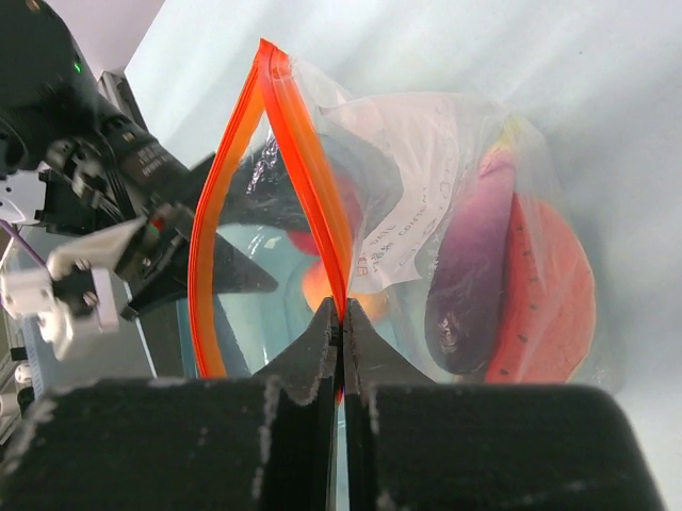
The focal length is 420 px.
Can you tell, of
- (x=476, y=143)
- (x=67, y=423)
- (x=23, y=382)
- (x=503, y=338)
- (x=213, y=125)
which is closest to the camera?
(x=67, y=423)

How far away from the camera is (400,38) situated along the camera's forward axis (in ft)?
1.309

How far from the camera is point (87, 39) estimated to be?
2.226 ft

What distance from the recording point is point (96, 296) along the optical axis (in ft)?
0.685

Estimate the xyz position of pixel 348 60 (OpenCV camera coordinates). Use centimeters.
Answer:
(0.3, -20.7, 43.2)

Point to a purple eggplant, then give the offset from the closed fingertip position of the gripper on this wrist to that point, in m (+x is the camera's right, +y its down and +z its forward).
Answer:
[474, 277], offset (0.096, -0.003, 0.158)

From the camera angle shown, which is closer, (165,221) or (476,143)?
(165,221)

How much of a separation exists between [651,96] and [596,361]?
18.6cm

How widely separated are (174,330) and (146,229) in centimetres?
37.1

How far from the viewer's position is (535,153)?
0.308 meters

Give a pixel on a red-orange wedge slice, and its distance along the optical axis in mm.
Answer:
(549, 298), 290 mm

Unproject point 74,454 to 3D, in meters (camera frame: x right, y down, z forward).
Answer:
(-0.021, 0.015, 0.031)

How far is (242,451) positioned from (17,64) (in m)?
0.236

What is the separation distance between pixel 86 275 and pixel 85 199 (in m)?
0.071

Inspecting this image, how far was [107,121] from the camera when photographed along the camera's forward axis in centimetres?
25.2

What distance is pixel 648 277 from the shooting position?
0.275 metres

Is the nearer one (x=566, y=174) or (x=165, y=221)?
(x=165, y=221)

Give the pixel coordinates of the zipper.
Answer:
[229, 161]

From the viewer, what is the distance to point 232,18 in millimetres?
550

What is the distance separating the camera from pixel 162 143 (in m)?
0.620
